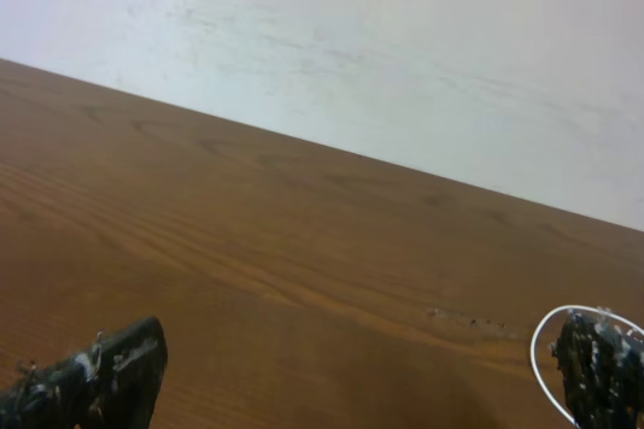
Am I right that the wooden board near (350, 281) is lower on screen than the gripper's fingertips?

no

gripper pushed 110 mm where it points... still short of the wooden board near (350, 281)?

yes

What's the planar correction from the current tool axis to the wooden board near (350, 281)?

5 mm to the left, then 137 mm down

